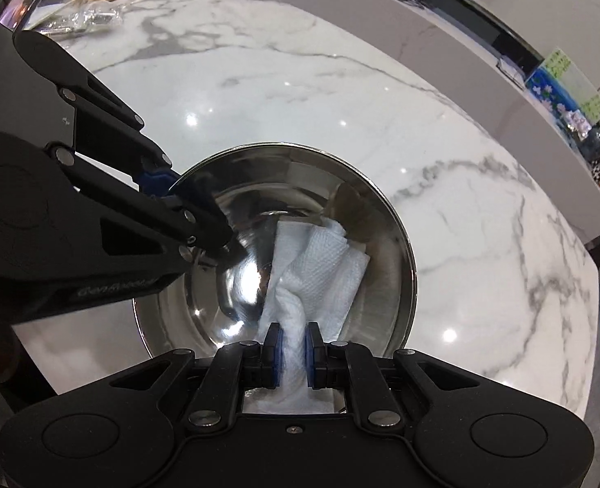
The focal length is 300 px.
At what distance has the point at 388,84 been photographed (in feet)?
1.212

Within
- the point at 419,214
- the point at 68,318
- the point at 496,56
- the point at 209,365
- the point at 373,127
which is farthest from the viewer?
the point at 496,56

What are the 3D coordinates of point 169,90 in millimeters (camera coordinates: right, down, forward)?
(-133, -160, 266)

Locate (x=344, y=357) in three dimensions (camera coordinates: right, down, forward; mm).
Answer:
(15, 38, 97)

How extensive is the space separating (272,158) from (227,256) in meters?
0.057

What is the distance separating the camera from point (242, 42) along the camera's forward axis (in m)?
0.334

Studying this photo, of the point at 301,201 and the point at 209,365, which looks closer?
the point at 209,365

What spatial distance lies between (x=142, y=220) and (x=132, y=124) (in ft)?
0.214

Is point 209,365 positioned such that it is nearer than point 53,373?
Yes

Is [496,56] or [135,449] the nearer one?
[135,449]

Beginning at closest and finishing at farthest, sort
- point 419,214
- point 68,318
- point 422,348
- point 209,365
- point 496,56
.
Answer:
point 209,365 < point 68,318 < point 422,348 < point 419,214 < point 496,56

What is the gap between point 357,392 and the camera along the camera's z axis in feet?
0.213

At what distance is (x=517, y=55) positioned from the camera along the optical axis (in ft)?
3.194

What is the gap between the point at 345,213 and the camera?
147 millimetres

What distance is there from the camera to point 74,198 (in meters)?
0.061

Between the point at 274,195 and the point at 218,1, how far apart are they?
481mm

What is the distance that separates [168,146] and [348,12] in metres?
1.366

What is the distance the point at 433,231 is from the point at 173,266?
0.246m

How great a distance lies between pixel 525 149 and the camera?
103.6 cm

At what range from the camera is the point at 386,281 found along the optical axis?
14.0 centimetres

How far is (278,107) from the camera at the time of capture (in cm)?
28.9

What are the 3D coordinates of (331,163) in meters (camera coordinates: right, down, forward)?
(0.014, -0.036, 0.132)

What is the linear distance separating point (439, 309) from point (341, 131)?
0.195m
